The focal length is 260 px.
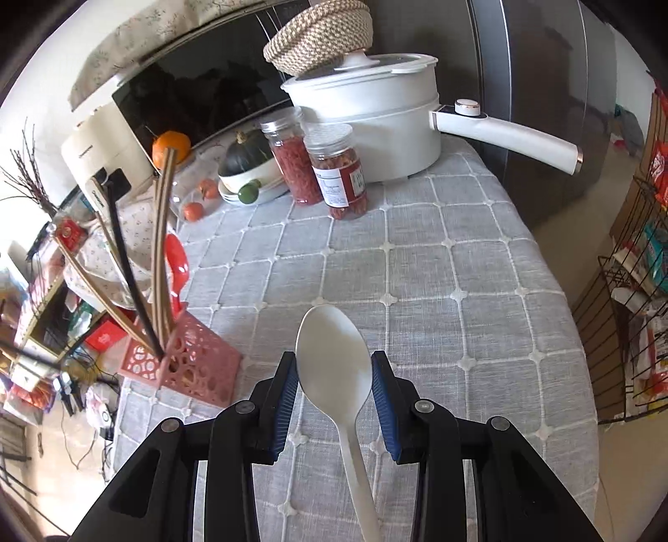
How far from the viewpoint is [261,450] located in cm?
6.2

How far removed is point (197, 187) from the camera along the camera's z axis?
441 millimetres

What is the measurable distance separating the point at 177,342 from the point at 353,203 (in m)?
0.253

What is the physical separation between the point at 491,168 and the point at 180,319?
0.553 meters

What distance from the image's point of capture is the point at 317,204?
37.2cm

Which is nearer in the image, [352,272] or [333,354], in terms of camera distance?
[333,354]

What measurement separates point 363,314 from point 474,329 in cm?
10.9

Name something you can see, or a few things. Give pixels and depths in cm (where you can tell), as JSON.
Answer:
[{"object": "wire rack", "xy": [638, 292]}, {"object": "grey checked tablecloth", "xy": [439, 292], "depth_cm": 24.2}, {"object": "squash", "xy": [246, 166], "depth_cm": 36.6}, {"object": "red spoon", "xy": [175, 262], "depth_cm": 16.0}, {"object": "white electric pot", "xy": [375, 121], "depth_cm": 26.2}, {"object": "white plastic spoon", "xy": [334, 367], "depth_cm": 12.3}]

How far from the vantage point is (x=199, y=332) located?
203 mm

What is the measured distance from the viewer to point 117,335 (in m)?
0.533

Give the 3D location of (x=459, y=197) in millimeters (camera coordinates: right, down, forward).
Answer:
(167, -130, 302)

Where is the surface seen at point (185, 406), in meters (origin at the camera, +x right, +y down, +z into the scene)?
(-0.174, 0.132, 0.241)

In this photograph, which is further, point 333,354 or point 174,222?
point 174,222

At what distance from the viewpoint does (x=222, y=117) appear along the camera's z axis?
1.349 ft

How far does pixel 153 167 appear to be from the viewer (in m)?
0.488

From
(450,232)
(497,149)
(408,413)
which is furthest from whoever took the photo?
(497,149)

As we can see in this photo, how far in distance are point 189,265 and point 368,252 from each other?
0.964ft

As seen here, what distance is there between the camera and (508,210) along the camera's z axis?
0.267 meters
